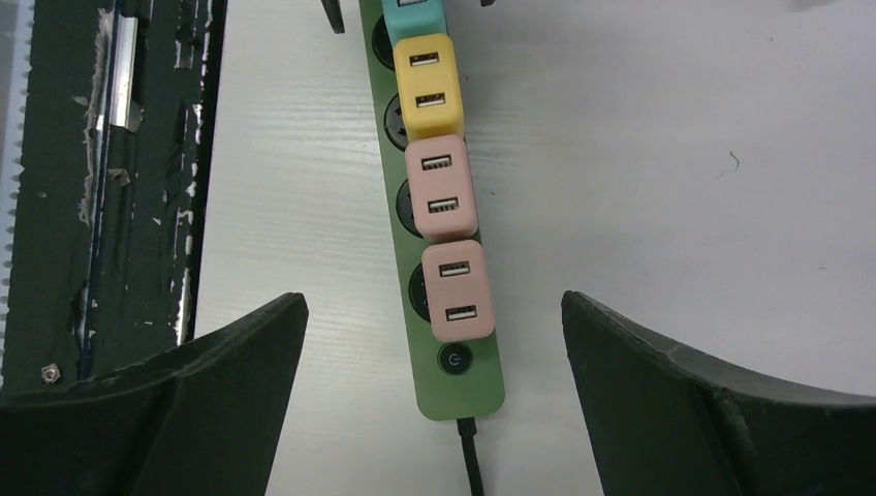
### How wide is the yellow plug, so I know how far to open the claw? Use a full sentence.
The breadth of the yellow plug is about 2.5 centimeters.

### How long is the yellow plug? Use a full sentence.
Measured end to end, the yellow plug is approximately 4.2 centimeters.

### which is deeper the yellow plug or the green power strip
Use a full sentence.
For the yellow plug versus the green power strip, the deeper object is the green power strip.

